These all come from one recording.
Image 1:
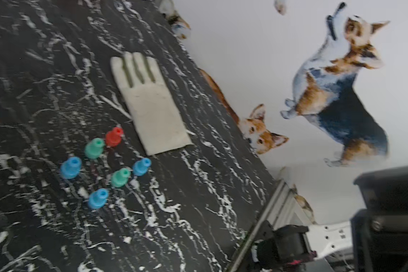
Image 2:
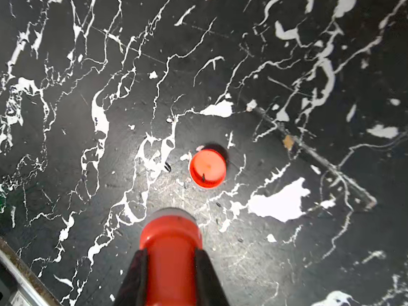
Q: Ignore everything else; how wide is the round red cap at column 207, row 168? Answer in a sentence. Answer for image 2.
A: From the image, the width of the round red cap at column 207, row 168 is estimated at 2.7 centimetres.
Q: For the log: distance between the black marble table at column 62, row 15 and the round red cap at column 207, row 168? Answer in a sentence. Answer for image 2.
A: The straight-line distance between the black marble table at column 62, row 15 and the round red cap at column 207, row 168 is 16.5 centimetres.
